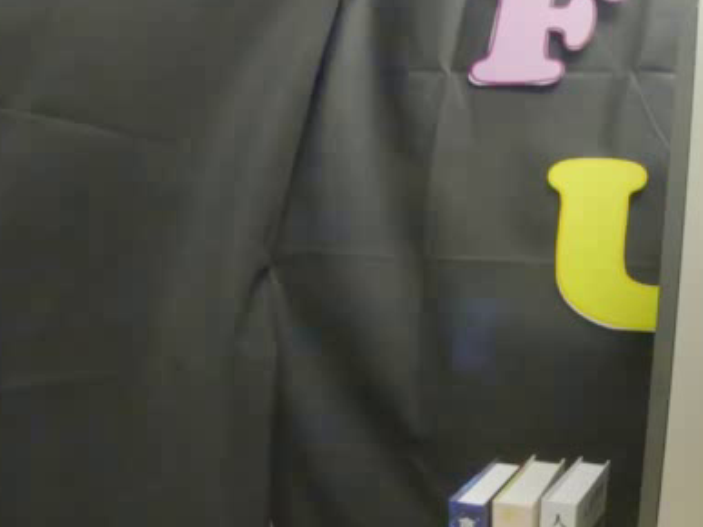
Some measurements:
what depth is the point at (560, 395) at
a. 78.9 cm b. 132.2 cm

a. 78.9 cm

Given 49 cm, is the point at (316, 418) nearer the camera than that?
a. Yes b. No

b. No

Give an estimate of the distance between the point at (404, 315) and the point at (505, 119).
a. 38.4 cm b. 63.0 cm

a. 38.4 cm

